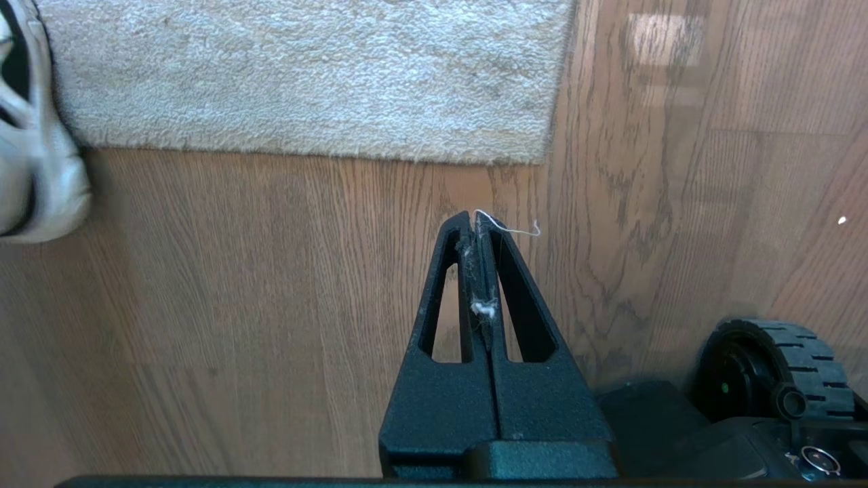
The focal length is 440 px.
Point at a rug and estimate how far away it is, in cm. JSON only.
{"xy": [384, 78], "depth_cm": 38.6}
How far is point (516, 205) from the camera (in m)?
0.450
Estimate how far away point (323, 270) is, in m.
0.493
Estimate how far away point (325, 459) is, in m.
0.630
